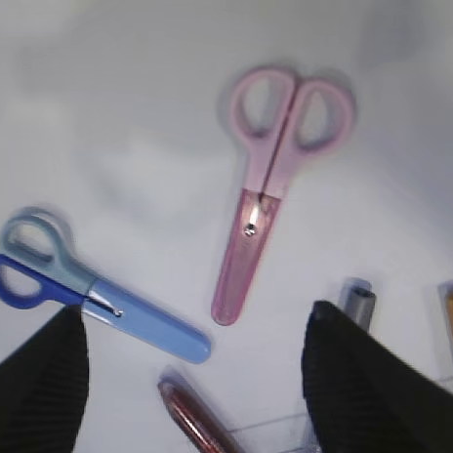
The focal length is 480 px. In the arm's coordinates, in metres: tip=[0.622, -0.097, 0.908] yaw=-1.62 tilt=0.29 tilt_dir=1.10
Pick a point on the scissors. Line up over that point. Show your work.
Scissors: pixel (276, 153)
Spot straight below the gripper: (247, 204)
Error right in the picture ≈ 0.012 m
Error up in the picture ≈ 0.023 m
Picture right, in the arm's axes = (cos(yaw), sin(yaw)) = (cos(-1.62), sin(-1.62)) = (-0.049, -0.999)
Picture up, in the arm's axes = (-sin(yaw), cos(yaw)) = (0.999, -0.049)
Move = error right × picture right + error up × picture up = 0.012 × (-0.049, -0.999) + 0.023 × (0.999, -0.049) = (0.022, -0.013) m
Goal = tip + move = (0.622, -0.097) + (0.022, -0.013) = (0.644, -0.110) m
Length of the move = √(0.022² + (-0.013)²) = 0.026 m
Lined up before the move (within 0.02 m)? 0.026 ≥ 0.02, so no
